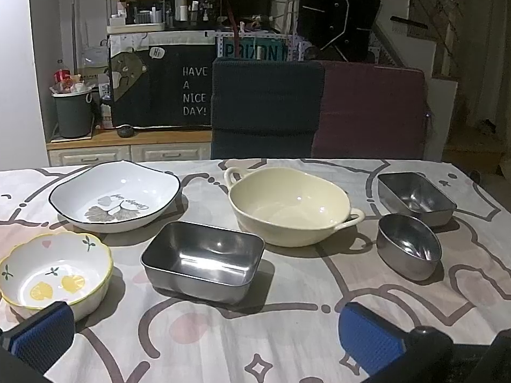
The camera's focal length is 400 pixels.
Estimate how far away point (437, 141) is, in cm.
236.0
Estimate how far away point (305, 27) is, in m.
1.932
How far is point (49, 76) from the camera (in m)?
2.156
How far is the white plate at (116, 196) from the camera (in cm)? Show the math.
True size ≈ 21.0 cm
Edge pixels: (53, 206), (180, 187)
Size in the image = sqrt((180 - 53)^2 + (206 - 187)^2) = 128 px
Depth = focal length * true size / size in the image = 400 * 21.0 / 128 = 65.6 cm
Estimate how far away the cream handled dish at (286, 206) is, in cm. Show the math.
True size ≈ 17.6 cm
Edge pixels: (232, 207), (351, 207)
Size in the image = 351 - 232 = 119 px
Depth = focal length * true size / size in the image = 400 * 17.6 / 119 = 59.2 cm
